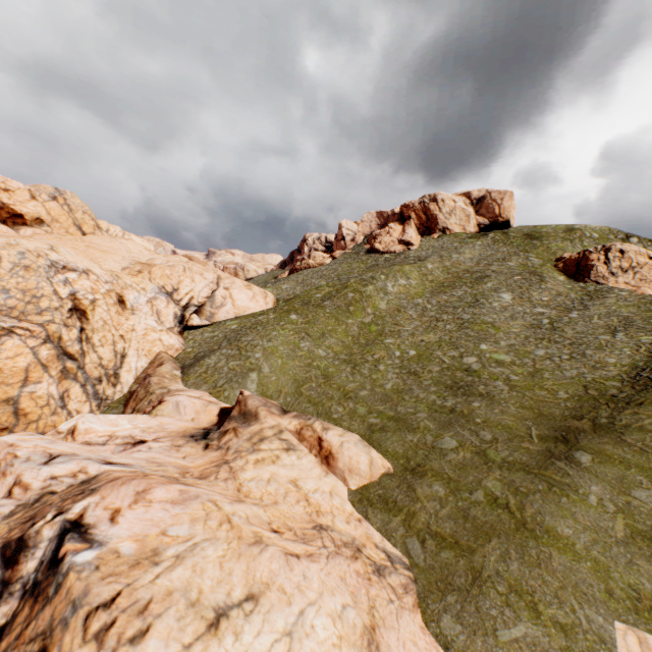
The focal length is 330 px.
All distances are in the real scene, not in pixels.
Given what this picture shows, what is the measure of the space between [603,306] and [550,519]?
34588mm

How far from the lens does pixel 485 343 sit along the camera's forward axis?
3344 cm

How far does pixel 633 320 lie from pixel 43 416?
5184 centimetres

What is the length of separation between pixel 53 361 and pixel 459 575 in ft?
92.0

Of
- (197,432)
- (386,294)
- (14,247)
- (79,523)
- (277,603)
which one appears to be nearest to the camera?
(277,603)

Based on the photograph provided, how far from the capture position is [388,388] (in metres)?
28.2

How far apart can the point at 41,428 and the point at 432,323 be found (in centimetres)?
3775

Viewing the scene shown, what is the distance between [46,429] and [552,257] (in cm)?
7176

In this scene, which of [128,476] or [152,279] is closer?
[128,476]

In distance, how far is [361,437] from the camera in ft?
72.2

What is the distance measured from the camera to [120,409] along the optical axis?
87.8 ft

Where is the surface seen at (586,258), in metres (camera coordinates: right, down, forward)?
(39.02, -10.16, 48.88)

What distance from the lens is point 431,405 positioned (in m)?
24.7

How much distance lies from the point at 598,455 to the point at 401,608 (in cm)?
1319

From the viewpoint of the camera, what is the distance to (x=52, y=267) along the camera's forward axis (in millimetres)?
24719

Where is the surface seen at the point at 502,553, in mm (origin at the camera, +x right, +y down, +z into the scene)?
(6773, 8725, 12492)

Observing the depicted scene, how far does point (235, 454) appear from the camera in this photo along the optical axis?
645 inches

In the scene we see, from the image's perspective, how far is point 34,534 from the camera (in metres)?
8.43

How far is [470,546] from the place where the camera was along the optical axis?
13.0 metres

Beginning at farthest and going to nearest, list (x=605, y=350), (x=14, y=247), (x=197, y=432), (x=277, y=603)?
(x=605, y=350), (x=14, y=247), (x=197, y=432), (x=277, y=603)

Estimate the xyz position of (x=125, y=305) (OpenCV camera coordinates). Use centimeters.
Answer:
(-2021, -211, 3291)

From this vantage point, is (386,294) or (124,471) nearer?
(124,471)

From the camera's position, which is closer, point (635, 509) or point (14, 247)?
point (635, 509)
